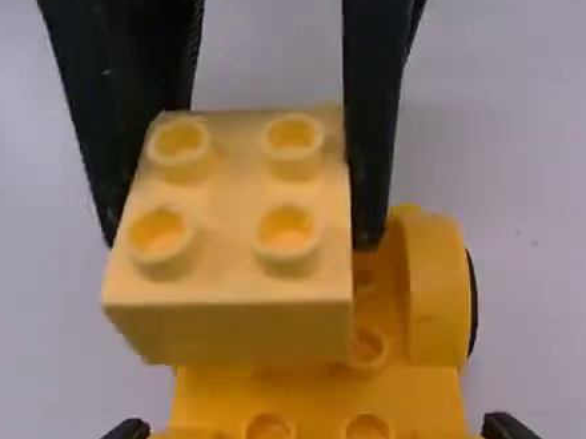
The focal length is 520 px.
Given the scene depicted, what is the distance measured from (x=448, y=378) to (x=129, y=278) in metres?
0.06

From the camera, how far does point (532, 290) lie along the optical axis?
125 mm

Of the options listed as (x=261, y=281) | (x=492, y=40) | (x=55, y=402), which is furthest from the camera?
(x=492, y=40)

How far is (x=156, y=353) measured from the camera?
0.08 metres

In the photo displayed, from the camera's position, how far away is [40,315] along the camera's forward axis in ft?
0.43

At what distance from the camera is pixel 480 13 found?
213 millimetres

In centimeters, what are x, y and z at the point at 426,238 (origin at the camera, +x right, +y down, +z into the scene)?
(2.6, 0.4, 9.9)

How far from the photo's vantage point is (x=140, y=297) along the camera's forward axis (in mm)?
68

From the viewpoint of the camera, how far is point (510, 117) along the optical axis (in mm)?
169

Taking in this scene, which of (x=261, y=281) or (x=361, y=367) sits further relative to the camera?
(x=361, y=367)

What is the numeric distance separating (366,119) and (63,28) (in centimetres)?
4.5

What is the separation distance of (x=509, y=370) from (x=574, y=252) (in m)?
0.04

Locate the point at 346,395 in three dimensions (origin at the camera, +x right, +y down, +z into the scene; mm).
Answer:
(9, 31, 89)

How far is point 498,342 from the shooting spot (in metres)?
0.12

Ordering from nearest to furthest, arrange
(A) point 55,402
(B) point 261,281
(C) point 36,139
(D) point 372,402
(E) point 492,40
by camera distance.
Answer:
(B) point 261,281, (D) point 372,402, (A) point 55,402, (C) point 36,139, (E) point 492,40

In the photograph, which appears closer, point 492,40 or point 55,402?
point 55,402

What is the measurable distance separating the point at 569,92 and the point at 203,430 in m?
0.16

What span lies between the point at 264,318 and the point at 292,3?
19.1cm

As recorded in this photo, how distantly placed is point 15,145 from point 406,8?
0.489 ft

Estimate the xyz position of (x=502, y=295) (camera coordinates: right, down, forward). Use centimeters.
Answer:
(5.2, 1.9, 12.5)

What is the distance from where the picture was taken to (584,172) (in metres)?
0.15

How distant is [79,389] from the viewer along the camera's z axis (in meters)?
0.12

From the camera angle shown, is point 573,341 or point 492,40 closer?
point 573,341
